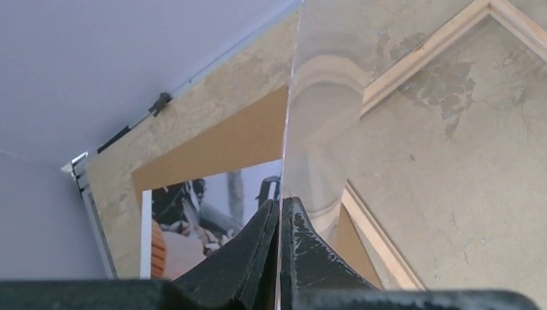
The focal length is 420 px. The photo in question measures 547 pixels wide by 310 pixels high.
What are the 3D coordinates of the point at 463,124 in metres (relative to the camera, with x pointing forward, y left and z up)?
(0.537, -0.254, 0.041)

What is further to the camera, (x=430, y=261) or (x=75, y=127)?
(x=75, y=127)

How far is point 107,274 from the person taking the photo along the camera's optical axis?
27.43 inches

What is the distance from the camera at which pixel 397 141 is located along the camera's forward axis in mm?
565

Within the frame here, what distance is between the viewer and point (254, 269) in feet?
0.28

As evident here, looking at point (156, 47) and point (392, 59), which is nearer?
point (392, 59)

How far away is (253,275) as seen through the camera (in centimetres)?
8.1

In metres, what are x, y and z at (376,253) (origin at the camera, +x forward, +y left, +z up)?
(0.532, -0.133, -0.126)

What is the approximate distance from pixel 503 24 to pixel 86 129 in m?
0.69

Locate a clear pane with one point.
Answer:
(329, 44)

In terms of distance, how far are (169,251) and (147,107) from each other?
27.2 centimetres

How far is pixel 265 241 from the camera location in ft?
0.33

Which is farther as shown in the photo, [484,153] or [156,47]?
[156,47]

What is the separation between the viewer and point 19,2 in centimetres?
52.6

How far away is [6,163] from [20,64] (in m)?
0.18

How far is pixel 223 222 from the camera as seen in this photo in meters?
0.63

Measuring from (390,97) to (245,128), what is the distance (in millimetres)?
230

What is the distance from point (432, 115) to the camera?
0.56 meters
